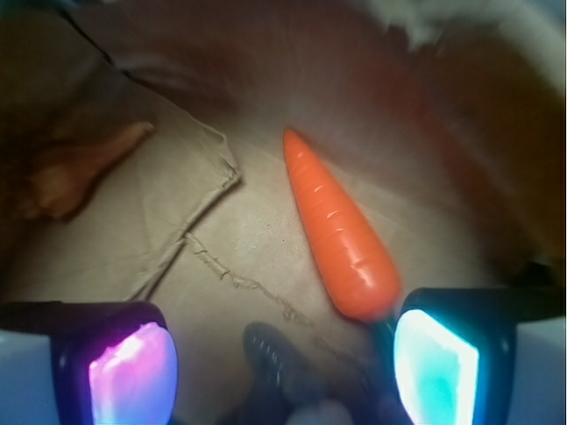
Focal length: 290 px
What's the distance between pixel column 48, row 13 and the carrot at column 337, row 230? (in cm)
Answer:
14.5 cm
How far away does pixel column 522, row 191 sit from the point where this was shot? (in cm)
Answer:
9.0 cm
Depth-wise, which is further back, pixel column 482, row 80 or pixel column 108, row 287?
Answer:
Pixel column 108, row 287
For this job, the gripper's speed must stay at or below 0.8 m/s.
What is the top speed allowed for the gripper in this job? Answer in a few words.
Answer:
0.8 m/s
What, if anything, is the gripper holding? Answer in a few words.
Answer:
Nothing that can be seen.
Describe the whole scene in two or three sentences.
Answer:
A shiny orange carrot lies on a creased, brown, paper-like surface. A tapered brownish-orange object sits in shadow on the left, and a dark grey rounded object is near the bottom. Two dark gripper fingers with glowing pads, one pink and purple and one cyan, show at the lower corners.
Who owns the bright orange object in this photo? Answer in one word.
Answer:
Unknown
